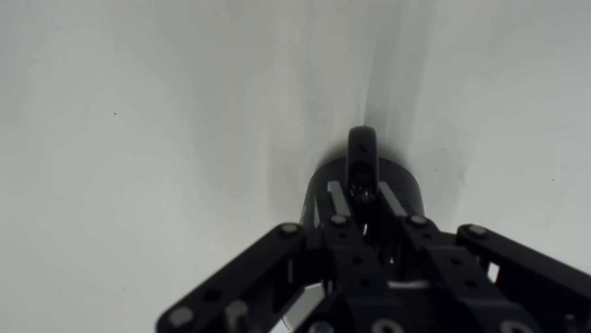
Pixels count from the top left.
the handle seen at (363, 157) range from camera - 17 centimetres.
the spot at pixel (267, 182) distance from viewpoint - 28 centimetres.
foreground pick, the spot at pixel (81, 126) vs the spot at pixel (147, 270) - The spot at pixel (81, 126).
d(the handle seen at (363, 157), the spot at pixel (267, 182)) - 13 centimetres.
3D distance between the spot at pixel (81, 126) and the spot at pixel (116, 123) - 4 centimetres.
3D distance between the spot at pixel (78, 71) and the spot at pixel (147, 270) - 21 centimetres.
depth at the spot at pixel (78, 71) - 28 centimetres.
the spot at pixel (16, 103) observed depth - 31 centimetres.
